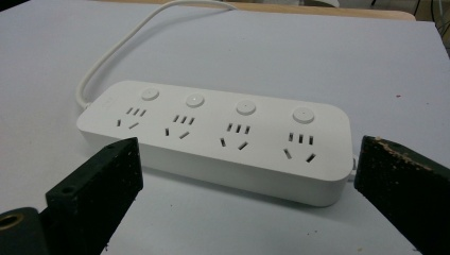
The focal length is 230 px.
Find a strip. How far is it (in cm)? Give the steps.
Position in the image: (218, 136)
Edge pixels: (92, 102), (352, 162)
Size in pixels = sqrt((352 - 92)^2 + (162 - 102)^2) = 267 px
True size ≈ 19.7 cm
Depth = focal length * true size / size in pixels = 230 * 19.7 / 267 = 17.0 cm
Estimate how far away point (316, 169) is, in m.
0.134
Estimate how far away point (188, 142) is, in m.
0.155
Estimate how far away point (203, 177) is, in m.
0.165
